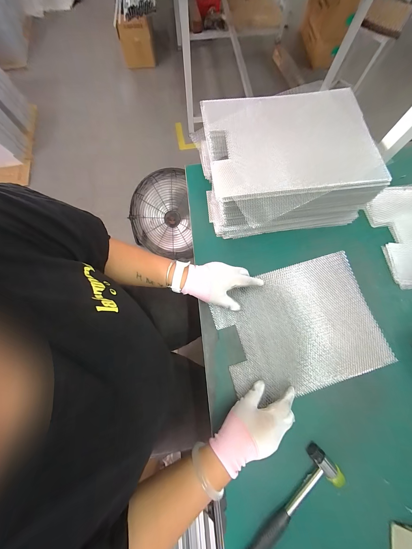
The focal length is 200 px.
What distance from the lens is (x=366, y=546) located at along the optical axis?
0.334m

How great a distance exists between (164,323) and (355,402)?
47.5 cm

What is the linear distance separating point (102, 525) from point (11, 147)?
2091 mm

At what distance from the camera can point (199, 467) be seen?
31.9cm

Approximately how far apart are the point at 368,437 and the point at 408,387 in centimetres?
13.4

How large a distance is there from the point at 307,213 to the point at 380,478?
51.9 centimetres

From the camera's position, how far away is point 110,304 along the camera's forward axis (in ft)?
0.888

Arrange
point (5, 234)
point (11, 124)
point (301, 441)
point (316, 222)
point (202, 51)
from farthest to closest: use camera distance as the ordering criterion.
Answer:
point (202, 51), point (11, 124), point (316, 222), point (301, 441), point (5, 234)

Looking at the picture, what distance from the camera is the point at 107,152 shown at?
5.043 ft

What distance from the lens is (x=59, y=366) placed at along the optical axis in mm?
194

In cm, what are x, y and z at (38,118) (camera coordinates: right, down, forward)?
(-133.1, -123.9, 162.6)

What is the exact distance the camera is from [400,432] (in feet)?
1.269

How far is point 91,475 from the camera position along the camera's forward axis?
20.0 centimetres

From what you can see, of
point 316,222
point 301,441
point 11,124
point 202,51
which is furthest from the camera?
point 202,51

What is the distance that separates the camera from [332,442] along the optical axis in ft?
1.271

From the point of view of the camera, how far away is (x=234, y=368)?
1.370 feet

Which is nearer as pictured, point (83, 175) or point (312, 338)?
point (312, 338)

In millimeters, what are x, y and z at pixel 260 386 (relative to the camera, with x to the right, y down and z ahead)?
(104, 212, 387)

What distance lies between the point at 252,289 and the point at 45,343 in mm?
365

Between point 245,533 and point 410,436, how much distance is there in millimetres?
348

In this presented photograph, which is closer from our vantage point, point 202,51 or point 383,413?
point 383,413

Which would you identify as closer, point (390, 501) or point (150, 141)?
point (390, 501)

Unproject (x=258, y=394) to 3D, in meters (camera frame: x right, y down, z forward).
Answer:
(0.096, 0.220, 0.373)
